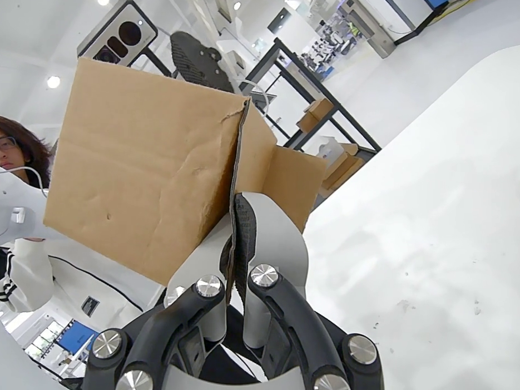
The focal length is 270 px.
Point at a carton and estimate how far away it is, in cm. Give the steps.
Location: (155, 156)
Endpoints: (159, 283), (208, 88)
Size in the image = √((208 − 159)² + (283 − 88)²) = 201 px
Physical size ≈ 8.3 cm
Distance = focal length × physical size ÷ size in the image = 270 × 8.3 ÷ 201 = 11.1 cm
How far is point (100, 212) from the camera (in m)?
0.12
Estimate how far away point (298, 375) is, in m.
0.06
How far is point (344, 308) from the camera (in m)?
0.33
